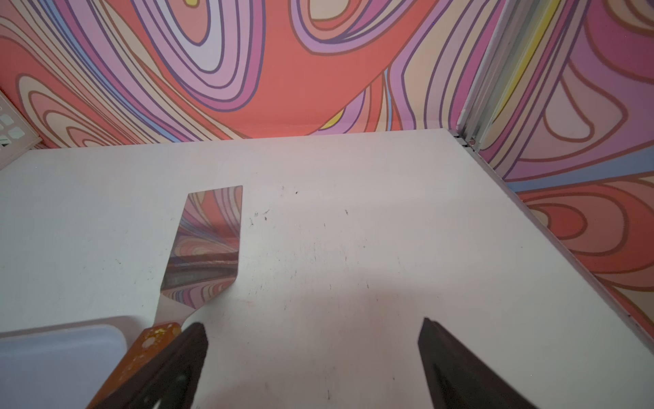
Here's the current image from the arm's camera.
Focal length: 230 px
Q1. checking depth order, the spot at (x=386, y=311) or the spot at (x=261, y=28) nearer the camera?
A. the spot at (x=261, y=28)
B. the spot at (x=386, y=311)
A1. B

Q2. Compute the depth of the spot at (x=391, y=39) in camera coordinates.
A. 36.3in
B. 13.8in
C. 22.4in
D. 59.1in
A2. B

Q3. Distance of the spot at (x=404, y=57) relative to the spot at (x=261, y=28)?
A. 3.3in
B. 8.8in
C. 5.4in
A3. B

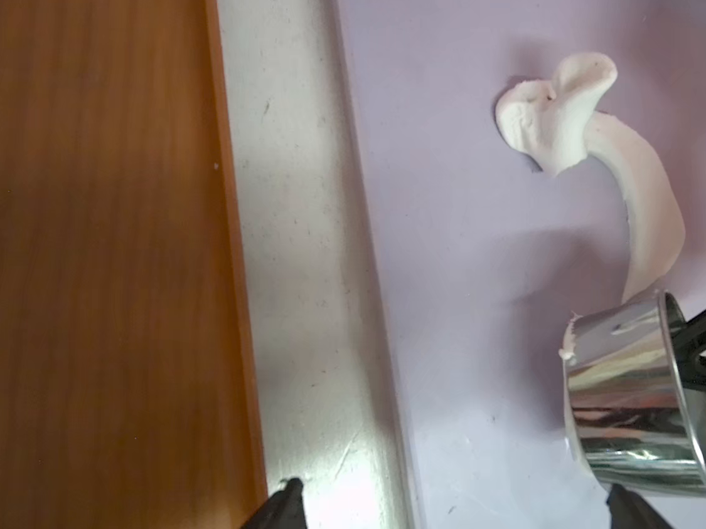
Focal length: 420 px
Q4. checking depth order, the spot at (x=458, y=326) or the spot at (x=103, y=155) nearer the camera?
A. the spot at (x=103, y=155)
B. the spot at (x=458, y=326)
A4. A

Q5. Compute the depth of the spot at (x=318, y=495) in camera coordinates.
A. 16.1in
B. 5.7in
C. 27.1in
D. 9.6in
A5. B

Q6. Distance of the spot at (x=118, y=220) relative to the spot at (x=56, y=109) in inches?
A6. 1.2in

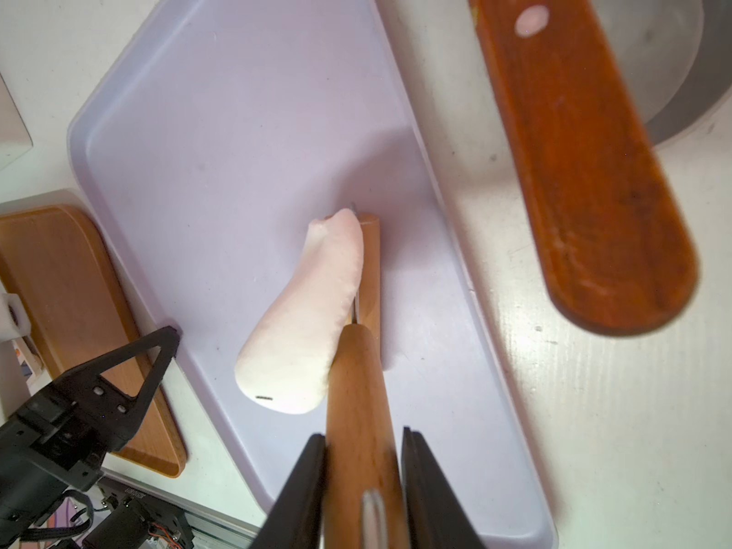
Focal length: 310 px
Q7. checking depth order, the spot at (x=255, y=304) or the spot at (x=301, y=74) nearer the camera?
A. the spot at (x=301, y=74)
B. the spot at (x=255, y=304)
A7. A

Q8. Compute the depth of the spot at (x=45, y=368) in camera coordinates.
A. 8.7in
B. 18.0in
A8. B

Q9. Distance of the spot at (x=168, y=36) relative to the spot at (x=45, y=368)?
A. 13.3in
B. 20.1in
C. 8.9in
A9. B

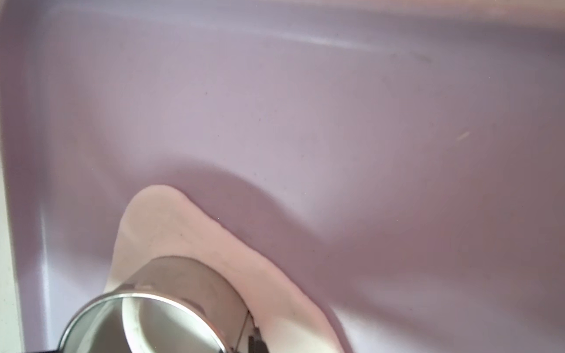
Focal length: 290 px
Q10. Compute the depth of the spot at (x=436, y=97) in camera coordinates.
A. 3.4in
B. 7.3in
A10. A

Q11. Distance of the spot at (x=259, y=244) relative to the spot at (x=228, y=177)?
A. 2.0in
B. 3.9in
C. 1.1in
D. 7.4in
A11. C

